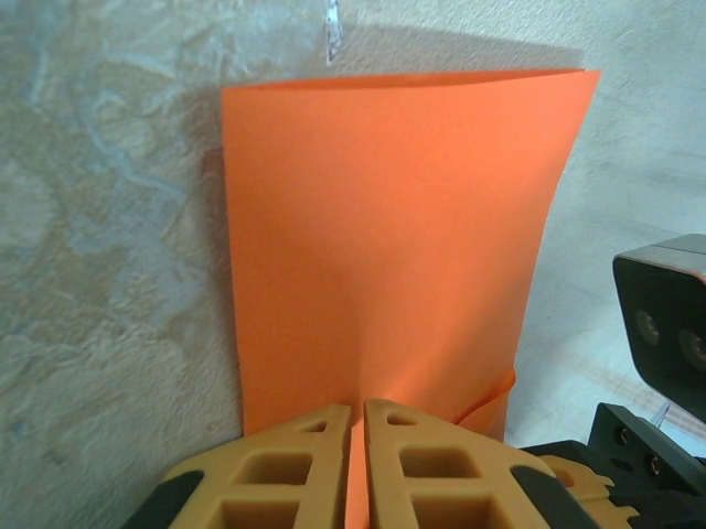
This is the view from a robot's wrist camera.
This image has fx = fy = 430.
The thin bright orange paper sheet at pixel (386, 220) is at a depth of 79 mm.
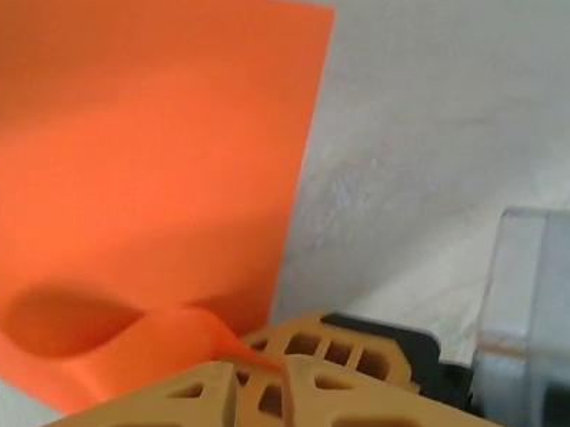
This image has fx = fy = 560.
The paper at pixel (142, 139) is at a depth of 146 mm.
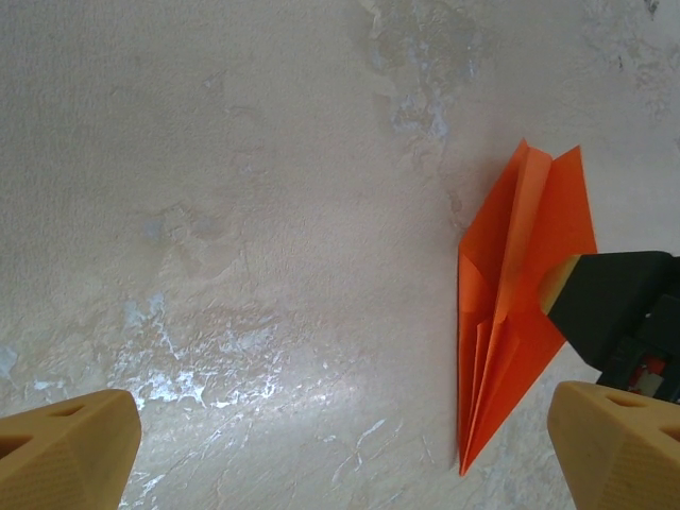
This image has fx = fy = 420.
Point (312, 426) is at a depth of 198 mm.
